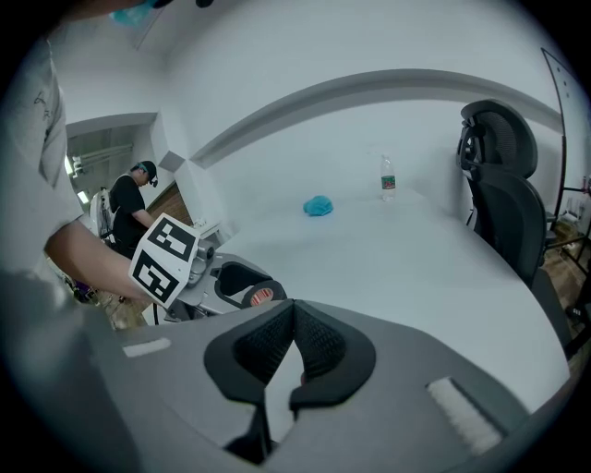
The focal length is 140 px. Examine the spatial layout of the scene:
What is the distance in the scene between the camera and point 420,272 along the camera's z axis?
0.720 ft

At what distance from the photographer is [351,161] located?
2.705 feet

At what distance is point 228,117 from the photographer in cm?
82.0

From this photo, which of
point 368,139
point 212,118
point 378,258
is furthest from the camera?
point 212,118

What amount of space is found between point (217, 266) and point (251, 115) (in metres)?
1.082

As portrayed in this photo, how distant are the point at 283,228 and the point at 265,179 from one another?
652mm

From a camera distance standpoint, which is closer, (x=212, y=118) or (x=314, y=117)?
(x=314, y=117)

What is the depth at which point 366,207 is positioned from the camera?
0.593 meters

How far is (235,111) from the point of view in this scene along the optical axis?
78.2 centimetres

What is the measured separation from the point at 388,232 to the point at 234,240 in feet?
2.159

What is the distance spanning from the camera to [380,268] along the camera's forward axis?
0.269 m

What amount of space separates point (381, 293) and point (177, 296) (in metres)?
0.302

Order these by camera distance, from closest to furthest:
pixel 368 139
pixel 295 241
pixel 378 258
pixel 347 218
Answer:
pixel 378 258, pixel 295 241, pixel 347 218, pixel 368 139

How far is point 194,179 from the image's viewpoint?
119.9 centimetres

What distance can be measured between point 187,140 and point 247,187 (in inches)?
32.92

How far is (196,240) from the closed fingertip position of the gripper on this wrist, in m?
0.143

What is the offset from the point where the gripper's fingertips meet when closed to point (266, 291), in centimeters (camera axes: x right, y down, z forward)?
(-3.9, 3.7, 10.4)

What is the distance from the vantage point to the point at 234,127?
86.5cm

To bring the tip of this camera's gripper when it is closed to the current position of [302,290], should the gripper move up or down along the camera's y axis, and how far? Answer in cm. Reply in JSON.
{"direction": "down", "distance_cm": 6.4}

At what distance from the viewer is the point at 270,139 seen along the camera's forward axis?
3.043 ft

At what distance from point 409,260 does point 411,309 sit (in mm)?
124

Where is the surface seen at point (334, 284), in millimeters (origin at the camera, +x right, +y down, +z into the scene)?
(80, 101, 273)

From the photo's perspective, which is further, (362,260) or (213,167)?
(213,167)

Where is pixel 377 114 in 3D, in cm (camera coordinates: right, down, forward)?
(50.5, -74.9, 63.1)

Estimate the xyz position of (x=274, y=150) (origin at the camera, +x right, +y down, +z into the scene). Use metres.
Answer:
(-0.157, -0.638, 0.954)

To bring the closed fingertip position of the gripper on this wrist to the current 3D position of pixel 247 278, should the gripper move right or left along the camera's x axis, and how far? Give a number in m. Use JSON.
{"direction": "left", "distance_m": 0.079}

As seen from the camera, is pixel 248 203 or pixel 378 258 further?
pixel 248 203
